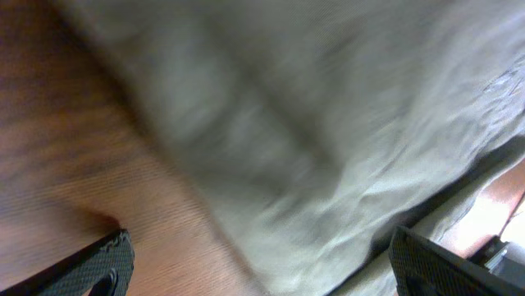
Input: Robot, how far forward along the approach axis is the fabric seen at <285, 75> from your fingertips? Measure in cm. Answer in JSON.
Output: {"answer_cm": 3.7}
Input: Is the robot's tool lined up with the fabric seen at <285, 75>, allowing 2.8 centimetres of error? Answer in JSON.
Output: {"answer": false}
